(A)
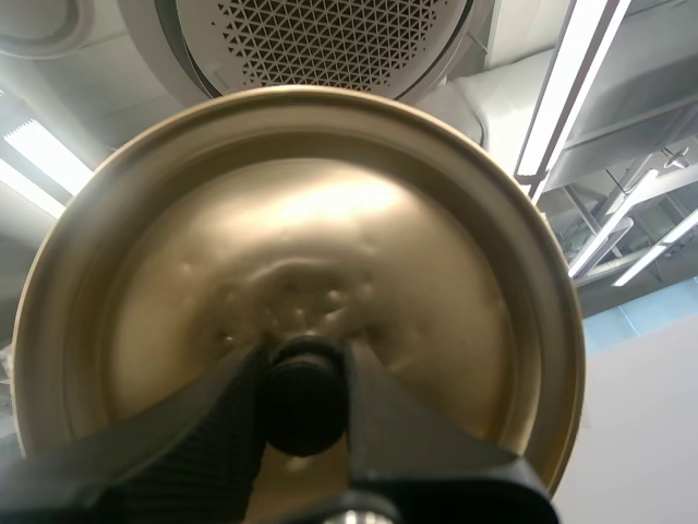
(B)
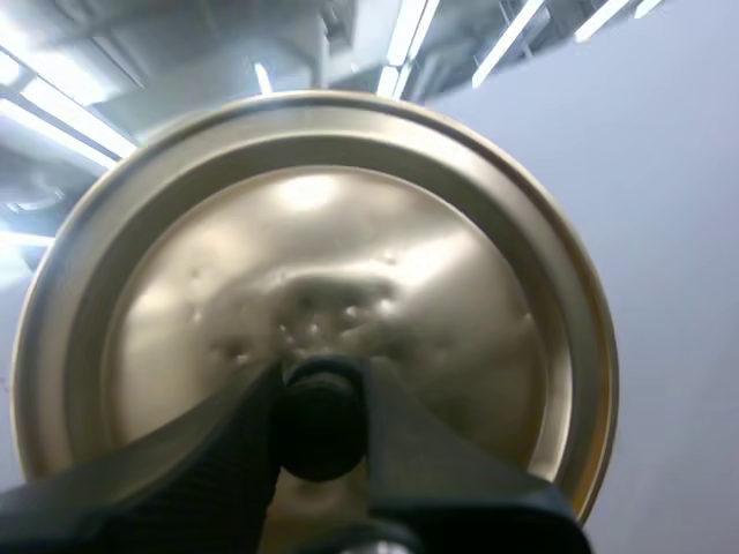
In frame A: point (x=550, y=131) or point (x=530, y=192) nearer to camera Point (x=550, y=131).
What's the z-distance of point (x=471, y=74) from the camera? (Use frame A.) 2.16m.
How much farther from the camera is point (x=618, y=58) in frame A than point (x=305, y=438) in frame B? 1.91m.
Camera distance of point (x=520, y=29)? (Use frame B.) 4.27m.
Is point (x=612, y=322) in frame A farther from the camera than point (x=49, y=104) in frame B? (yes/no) Yes.
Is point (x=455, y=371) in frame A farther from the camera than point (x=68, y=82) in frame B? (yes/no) No.
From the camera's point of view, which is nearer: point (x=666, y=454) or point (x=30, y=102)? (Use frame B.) Point (x=666, y=454).
